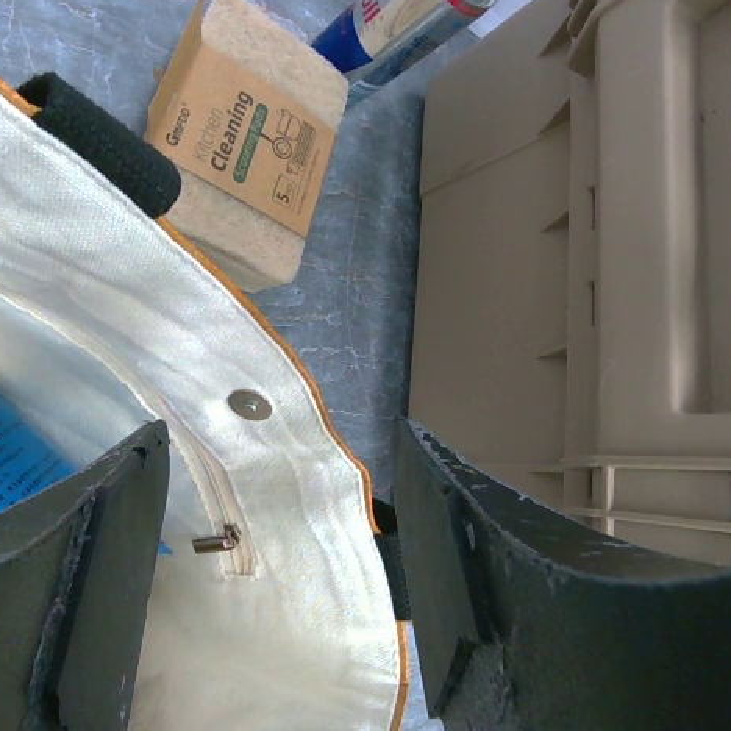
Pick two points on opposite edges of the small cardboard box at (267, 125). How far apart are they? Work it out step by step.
True size ≈ 10.4 cm
Endpoints: (167, 68), (327, 160)
Size in pixels = √((327 - 167)² + (160 - 68)²) = 185 px
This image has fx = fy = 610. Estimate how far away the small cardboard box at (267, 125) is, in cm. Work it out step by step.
Distance from the camera = focal length × true size / size in pixels = 610 × 10.4 / 185 = 34.3 cm
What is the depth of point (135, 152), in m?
0.120
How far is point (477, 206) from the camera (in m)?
0.405
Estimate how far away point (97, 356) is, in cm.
19.4
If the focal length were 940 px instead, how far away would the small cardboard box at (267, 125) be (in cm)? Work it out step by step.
Distance from the camera = focal length × true size / size in pixels = 940 × 10.4 / 185 = 52.8 cm
